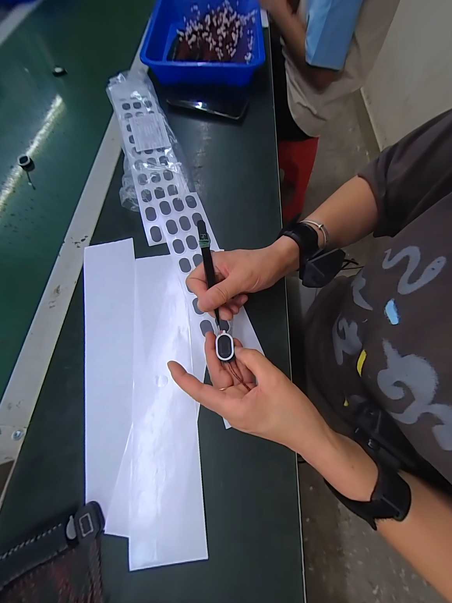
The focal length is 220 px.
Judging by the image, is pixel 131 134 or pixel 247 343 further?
pixel 131 134

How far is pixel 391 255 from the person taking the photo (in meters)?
0.25

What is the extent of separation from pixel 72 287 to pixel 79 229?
10.3 centimetres

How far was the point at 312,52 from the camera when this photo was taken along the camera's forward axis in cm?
59.7

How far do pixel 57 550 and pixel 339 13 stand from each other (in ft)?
3.64

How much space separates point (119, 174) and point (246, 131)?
0.901 feet

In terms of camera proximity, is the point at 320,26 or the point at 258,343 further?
the point at 320,26

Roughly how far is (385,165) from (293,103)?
687mm

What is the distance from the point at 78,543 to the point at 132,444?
8.5cm

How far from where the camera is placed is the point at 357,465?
0.658ft

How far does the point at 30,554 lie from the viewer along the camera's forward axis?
0.20m

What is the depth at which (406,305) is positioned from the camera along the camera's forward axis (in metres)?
0.22

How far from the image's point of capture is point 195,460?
0.23 meters

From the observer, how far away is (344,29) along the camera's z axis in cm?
58.4

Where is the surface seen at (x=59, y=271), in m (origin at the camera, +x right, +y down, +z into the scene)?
(-0.246, -0.045, 0.322)

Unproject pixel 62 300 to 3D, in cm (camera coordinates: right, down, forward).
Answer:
(-23.0, -0.2, 30.6)

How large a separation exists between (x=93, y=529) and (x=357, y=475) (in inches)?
9.98

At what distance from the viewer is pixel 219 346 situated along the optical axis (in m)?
0.25

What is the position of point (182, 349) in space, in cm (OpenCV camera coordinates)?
(-5.7, 6.2, 28.2)

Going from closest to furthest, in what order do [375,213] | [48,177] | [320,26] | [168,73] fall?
[375,213]
[48,177]
[168,73]
[320,26]

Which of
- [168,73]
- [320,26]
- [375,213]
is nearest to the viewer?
[375,213]

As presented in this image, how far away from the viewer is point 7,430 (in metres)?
0.24

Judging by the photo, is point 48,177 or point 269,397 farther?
point 48,177
